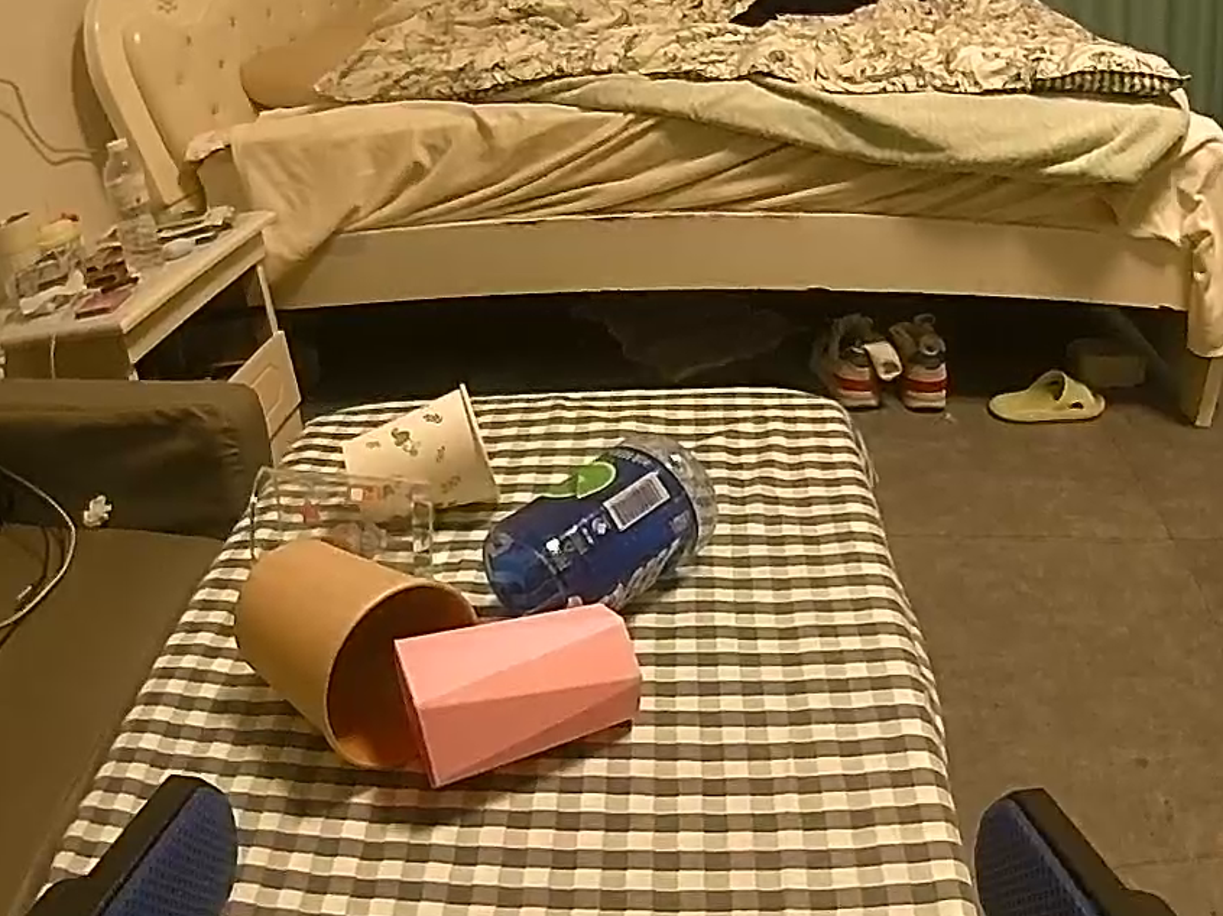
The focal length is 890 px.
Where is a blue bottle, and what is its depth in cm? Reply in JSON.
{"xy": [613, 529], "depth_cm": 42.0}
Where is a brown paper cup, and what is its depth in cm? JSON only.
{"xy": [317, 620], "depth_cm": 34.8}
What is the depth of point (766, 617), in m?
0.443
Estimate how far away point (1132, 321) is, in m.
1.742
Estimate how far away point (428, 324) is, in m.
1.932
